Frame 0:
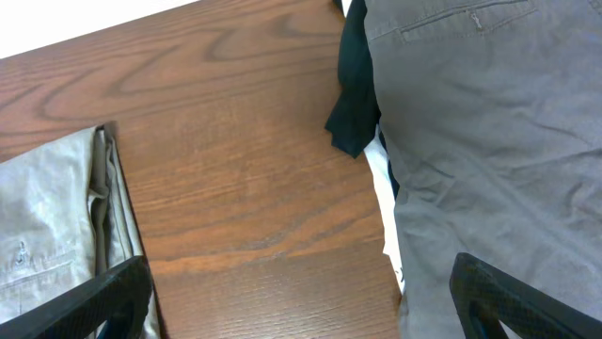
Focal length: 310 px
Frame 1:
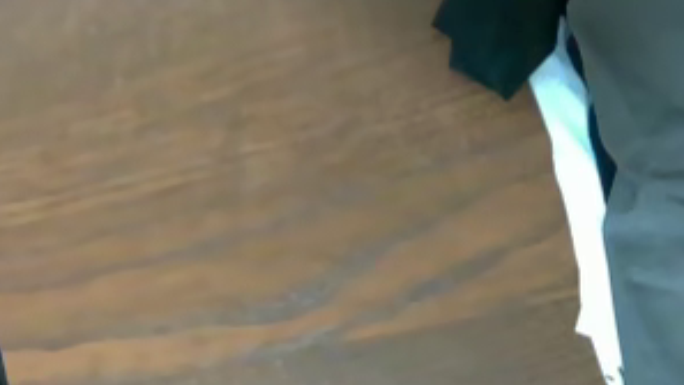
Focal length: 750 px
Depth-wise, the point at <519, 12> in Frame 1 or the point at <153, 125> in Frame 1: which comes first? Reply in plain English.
Of the two, the point at <519, 12> in Frame 1 and the point at <153, 125> in Frame 1, the one nearest the camera is the point at <519, 12> in Frame 1.
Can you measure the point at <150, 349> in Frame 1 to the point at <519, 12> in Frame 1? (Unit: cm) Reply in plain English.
A straight line from the point at <150, 349> in Frame 1 to the point at <519, 12> in Frame 1 would be 20.7 centimetres long.
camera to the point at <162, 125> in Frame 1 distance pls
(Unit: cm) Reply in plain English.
The distance from the camera to the point at <162, 125> in Frame 1 is 34.1 centimetres.
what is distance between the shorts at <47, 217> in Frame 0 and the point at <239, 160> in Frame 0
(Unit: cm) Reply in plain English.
A string stretched from the shorts at <47, 217> in Frame 0 to the point at <239, 160> in Frame 0 would measure 24.0 centimetres.
